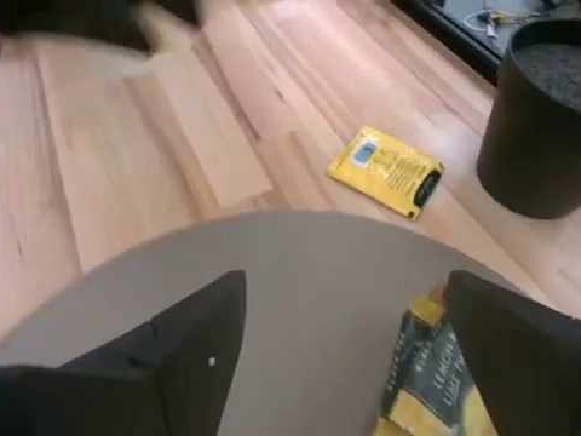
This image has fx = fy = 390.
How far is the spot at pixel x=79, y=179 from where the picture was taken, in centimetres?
29.1 centimetres

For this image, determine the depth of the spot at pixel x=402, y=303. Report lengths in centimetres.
23.7 centimetres

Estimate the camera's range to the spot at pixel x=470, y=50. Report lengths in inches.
15.5 inches

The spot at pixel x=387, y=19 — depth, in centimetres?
44.9 centimetres

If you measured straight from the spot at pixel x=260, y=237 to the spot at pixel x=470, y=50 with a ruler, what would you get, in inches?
12.0 inches

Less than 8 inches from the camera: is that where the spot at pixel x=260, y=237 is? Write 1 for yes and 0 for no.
0

